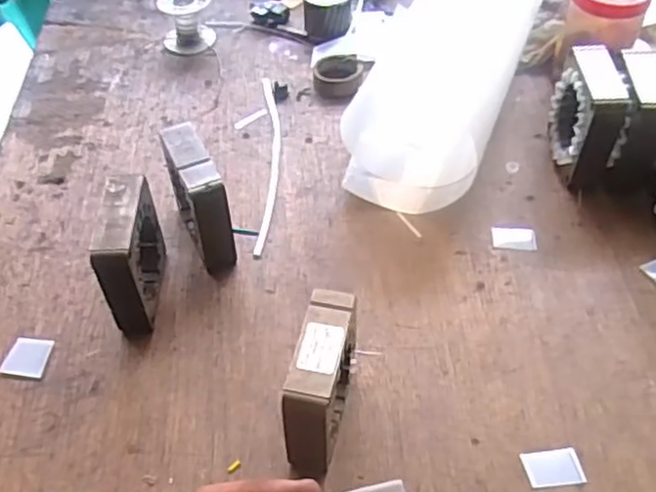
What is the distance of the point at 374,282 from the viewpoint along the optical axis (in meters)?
0.457

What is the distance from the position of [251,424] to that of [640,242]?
0.296 metres

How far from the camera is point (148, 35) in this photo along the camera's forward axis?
0.676m

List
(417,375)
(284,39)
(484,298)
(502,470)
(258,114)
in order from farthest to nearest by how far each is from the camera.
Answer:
1. (284,39)
2. (258,114)
3. (484,298)
4. (417,375)
5. (502,470)

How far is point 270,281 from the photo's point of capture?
459 mm

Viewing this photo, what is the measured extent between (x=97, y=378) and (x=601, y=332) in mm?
316

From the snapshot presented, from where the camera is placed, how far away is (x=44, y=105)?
23.42 inches

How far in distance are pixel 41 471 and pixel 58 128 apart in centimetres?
31.8

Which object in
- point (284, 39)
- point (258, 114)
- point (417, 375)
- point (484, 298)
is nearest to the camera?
point (417, 375)

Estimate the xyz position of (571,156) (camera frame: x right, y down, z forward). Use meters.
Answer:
(0.176, -0.064, 0.506)

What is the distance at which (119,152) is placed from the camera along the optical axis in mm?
553

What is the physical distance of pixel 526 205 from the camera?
1.657ft

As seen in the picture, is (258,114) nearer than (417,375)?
No

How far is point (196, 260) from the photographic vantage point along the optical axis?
47.3 centimetres

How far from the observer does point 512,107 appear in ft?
1.927

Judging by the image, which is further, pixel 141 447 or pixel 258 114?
pixel 258 114

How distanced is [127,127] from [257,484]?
386 mm

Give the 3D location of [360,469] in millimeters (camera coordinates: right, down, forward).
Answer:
(18, 124, 366)

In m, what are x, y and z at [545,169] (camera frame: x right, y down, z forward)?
(0.166, -0.058, 0.532)

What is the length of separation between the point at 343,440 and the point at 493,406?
0.295 ft

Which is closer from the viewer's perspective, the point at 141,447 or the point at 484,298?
the point at 141,447

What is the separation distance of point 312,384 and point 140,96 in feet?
1.267

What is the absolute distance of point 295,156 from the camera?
54.7 centimetres
